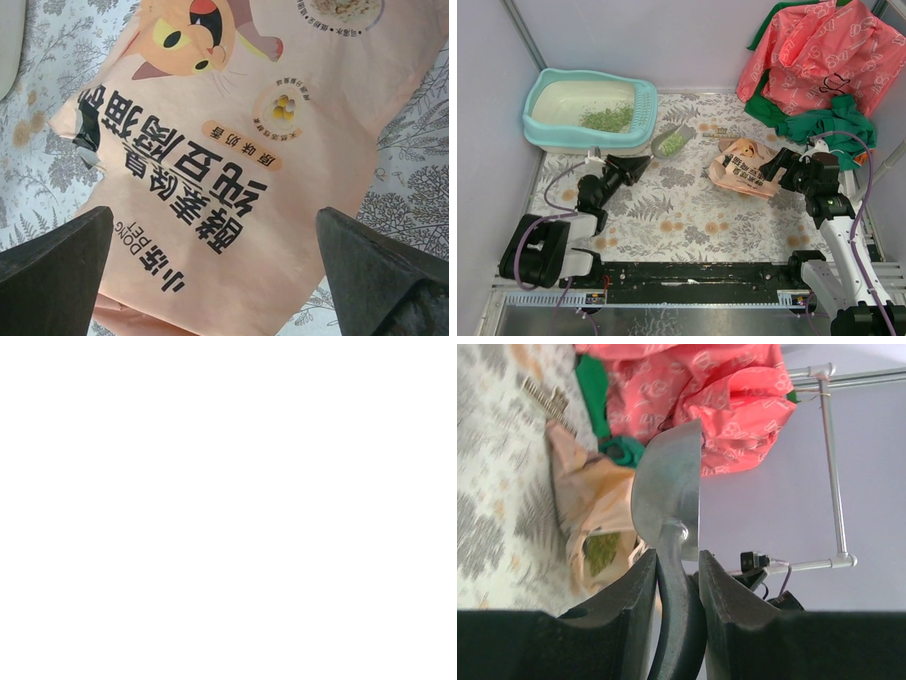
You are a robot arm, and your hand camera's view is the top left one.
**Question:** Sideways, where's the printed bag at (259, 132) compared to the fingertips? Use mm. Number only. Positive means left.
**Answer:** -26

